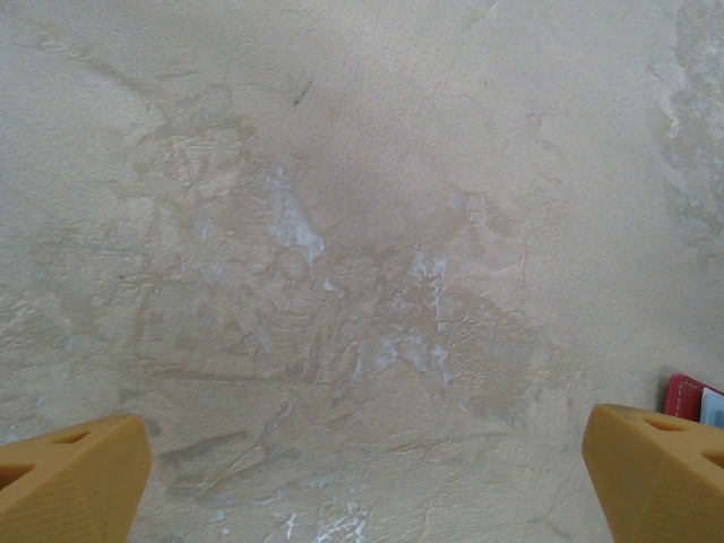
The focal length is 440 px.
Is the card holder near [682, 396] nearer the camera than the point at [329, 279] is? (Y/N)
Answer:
N.
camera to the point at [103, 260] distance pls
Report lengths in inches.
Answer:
I'd say 5.2 inches.
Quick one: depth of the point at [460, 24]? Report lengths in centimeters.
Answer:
19.7 centimeters.
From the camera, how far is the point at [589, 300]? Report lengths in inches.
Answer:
It's 7.4 inches away.
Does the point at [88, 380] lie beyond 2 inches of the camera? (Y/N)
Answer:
Y.
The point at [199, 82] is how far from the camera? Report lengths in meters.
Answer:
About 0.153 meters from the camera.
